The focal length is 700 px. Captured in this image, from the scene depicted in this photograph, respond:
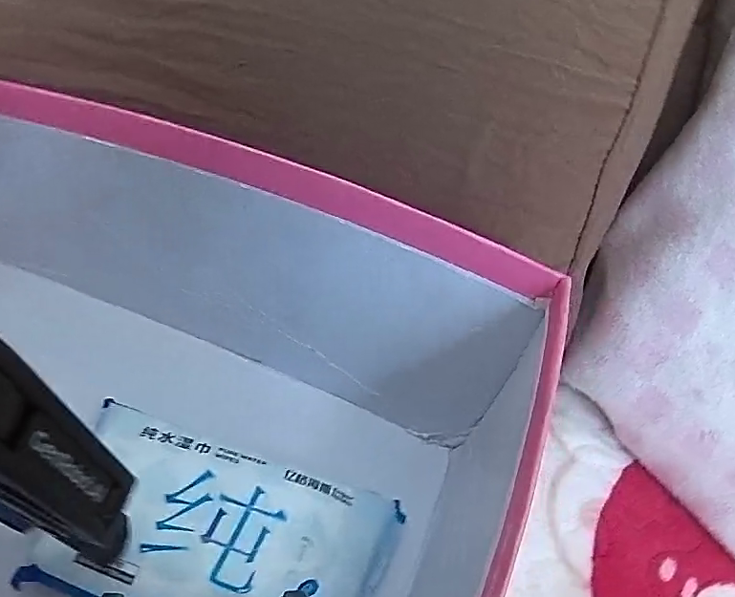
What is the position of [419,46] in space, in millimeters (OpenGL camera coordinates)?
(21, 88, -238)

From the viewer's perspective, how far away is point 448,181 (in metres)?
0.258

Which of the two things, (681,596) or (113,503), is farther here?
(681,596)

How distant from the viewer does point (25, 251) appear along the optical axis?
1.006 feet

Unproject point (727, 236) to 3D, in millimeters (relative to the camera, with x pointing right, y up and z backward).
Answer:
(142, 31, -255)

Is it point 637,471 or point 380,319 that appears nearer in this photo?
point 380,319

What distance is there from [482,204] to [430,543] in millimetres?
125

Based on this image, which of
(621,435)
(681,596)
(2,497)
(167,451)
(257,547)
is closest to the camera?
(2,497)

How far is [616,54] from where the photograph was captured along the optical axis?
9.19 inches

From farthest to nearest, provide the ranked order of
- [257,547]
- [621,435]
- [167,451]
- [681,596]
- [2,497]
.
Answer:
[621,435], [681,596], [167,451], [257,547], [2,497]

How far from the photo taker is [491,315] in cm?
24.4

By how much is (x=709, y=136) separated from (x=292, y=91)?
16.2 cm

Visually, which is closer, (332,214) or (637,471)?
(332,214)

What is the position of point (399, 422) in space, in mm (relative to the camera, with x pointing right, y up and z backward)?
(14, -52, -301)

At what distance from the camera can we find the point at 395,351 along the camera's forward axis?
27.2 cm

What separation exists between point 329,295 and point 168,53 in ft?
0.368

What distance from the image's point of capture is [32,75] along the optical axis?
277 mm

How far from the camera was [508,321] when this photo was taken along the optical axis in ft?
0.797

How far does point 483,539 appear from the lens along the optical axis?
0.184 m

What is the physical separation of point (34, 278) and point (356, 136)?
172 millimetres

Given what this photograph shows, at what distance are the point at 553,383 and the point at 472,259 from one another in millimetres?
55

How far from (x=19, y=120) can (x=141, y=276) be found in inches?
3.36

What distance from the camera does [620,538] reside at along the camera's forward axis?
11.50 inches
